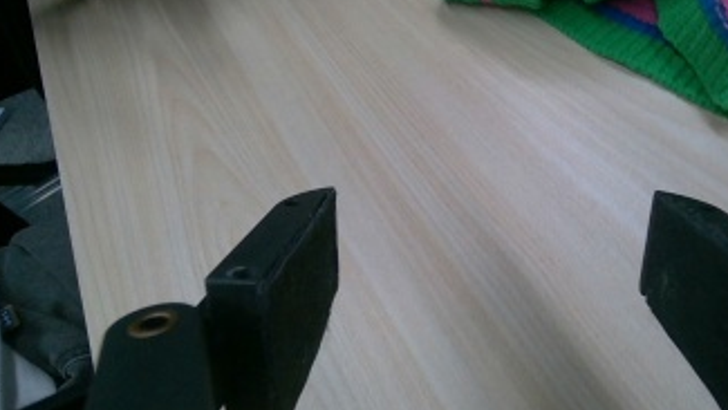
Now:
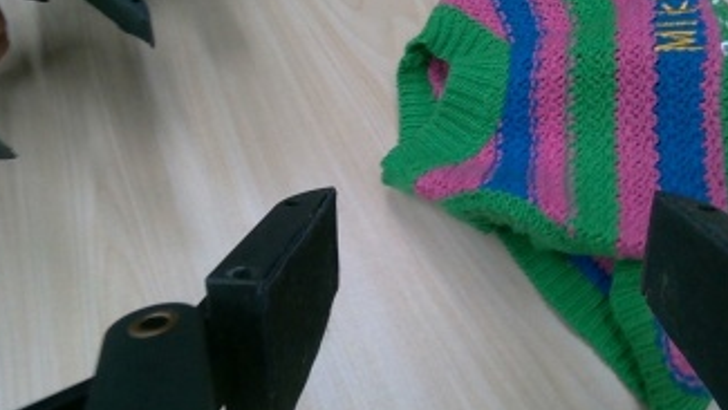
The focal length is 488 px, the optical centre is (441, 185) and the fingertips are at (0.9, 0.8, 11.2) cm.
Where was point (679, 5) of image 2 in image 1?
out of view
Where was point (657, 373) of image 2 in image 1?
[712, 60]
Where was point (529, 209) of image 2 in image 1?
out of view
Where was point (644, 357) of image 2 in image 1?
[699, 58]
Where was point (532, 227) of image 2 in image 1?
out of view
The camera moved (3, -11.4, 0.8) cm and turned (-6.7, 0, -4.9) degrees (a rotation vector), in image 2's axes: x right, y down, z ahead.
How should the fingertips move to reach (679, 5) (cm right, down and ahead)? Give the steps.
Match in image 1: out of view, so can't triangulate
Depth by eye ≈ 17.6 cm
Right of the camera = (x - centre x) · depth / focal length = (679 - 441) · 17.6 / 488 = 8.6 cm
Down from the camera = (y - centre y) · depth / focal length = (5 - 185) · 17.6 / 488 = -6.5 cm
Offset = (right, down, depth) - fingertips = (8.6, -6.5, 17.6) - (0.9, 0.8, 11.2) = (7.7, -7.3, 6.4) cm
Between the fingers? no
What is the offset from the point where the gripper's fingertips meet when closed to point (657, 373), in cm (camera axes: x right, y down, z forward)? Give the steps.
Match in image 1: (712, 60)
Lens distortion: small
Without the rotation = (712, 60) rotated by (6.7, 0, 4.9) degrees = (734, 22)
Shift in y = 22 - 373 = -351 px
Pixels from centre = 22 - 185 = -163 px
Depth = (focal length · move down - pixels from centre · move ahead) / shift = (488 · (-11.4) - (-163) · 0.8) / (-351) = (-5563.2 - (-130.4)) / (-351) = -5432.8 / (-351) = 15.5 cm
Right of the camera = (x - centre x) · depth / focal length = (657 - 441) · 15.5 / 488 = 6.9 cm
Down from the camera = (y - centre y) · depth / focal length = (373 - 185) · 15.5 / 488 = 6.0 cm
Offset = (right, down, depth) - fingertips = (6.9, 6.0, 15.5) - (0.9, 0.8, 11.2) = (6.0, 5.2, 4.3) cm
Between the fingers? no
